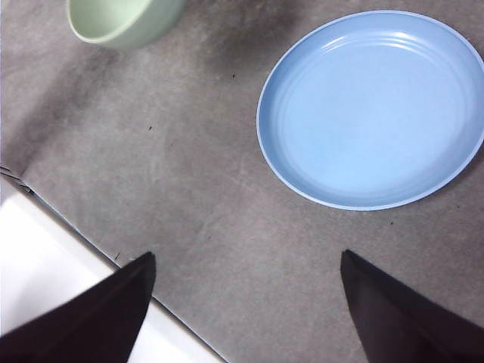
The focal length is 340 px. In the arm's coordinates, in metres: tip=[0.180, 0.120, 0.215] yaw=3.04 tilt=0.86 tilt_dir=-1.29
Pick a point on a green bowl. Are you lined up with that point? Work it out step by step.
Green bowl: pixel (107, 15)
Where the gripper would land, going straight down: (338, 301)
Gap right in the picture ~ -0.175 m
Gap up in the picture ~ 0.259 m
Picture right, in the arm's axes = (cos(yaw), sin(yaw)) = (cos(3.04), sin(3.04)) = (-0.995, 0.101)
Picture up, in the arm's axes = (-sin(yaw), cos(yaw)) = (-0.101, -0.995)
Move = gap right * picture right + gap up * picture up = -0.175 * (-0.995, 0.101) + 0.259 * (-0.101, -0.995) = (0.148, -0.275) m
Target = tip + move = (0.180, 0.120) + (0.148, -0.275) = (0.328, -0.155) m
Distance to move = sqrt(0.148**2 + (-0.275)**2) = 0.312 m
Lined up (within 0.02 m)? 0.312 >= 0.02, so no
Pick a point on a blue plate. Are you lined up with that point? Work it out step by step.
Blue plate: pixel (370, 110)
Where the gripper would land, going straight down: (338, 301)
Gap right in the picture ~ 0.049 m
Gap up in the picture ~ 0.173 m
Picture right, in the arm's axes = (cos(yaw), sin(yaw)) = (cos(3.04), sin(3.04)) = (-0.995, 0.101)
Picture up, in the arm's axes = (-sin(yaw), cos(yaw)) = (-0.101, -0.995)
Move = gap right * picture right + gap up * picture up = 0.049 * (-0.995, 0.101) + 0.173 * (-0.101, -0.995) = (-0.066, -0.167) m
Target = tip + move = (0.180, 0.120) + (-0.066, -0.167) = (0.114, -0.047) m
Distance to move = sqrt((-0.066)**2 + (-0.167)**2) = 0.180 m
Lined up (within 0.02 m)? 0.180 >= 0.02, so no
